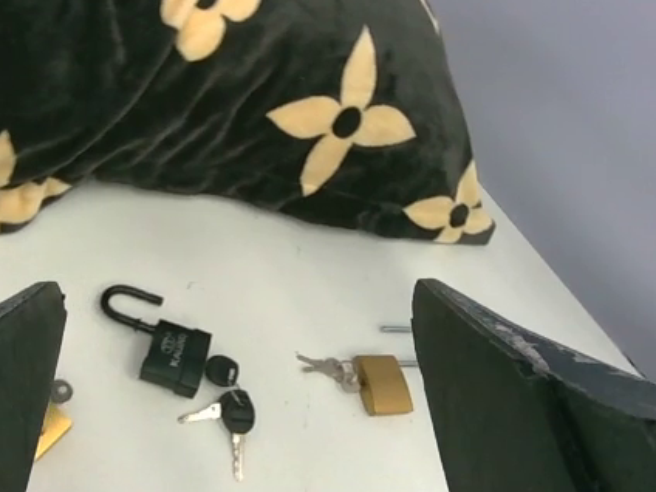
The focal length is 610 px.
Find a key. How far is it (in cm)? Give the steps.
Position in the image: (237, 406)
Edge pixels: (235, 390), (244, 470)
Size in pixels = sqrt((244 - 235)^2 + (470 - 390)^2) = 81 px
Physical size ≈ 6.2 cm
Depth = focal length * physical size / size in pixels = 610 * 6.2 / 81 = 46.7 cm
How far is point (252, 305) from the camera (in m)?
0.577
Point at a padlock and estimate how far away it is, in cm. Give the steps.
Position in the image: (175, 361)
Edge pixels: (101, 300), (202, 377)
Size in pixels = sqrt((202 - 101)^2 + (377 - 300)^2) = 127 px
Physical size ≈ 10.8 cm
Depth = focal length * physical size / size in pixels = 610 * 10.8 / 127 = 51.9 cm
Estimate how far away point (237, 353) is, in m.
0.539
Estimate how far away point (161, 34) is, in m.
0.490
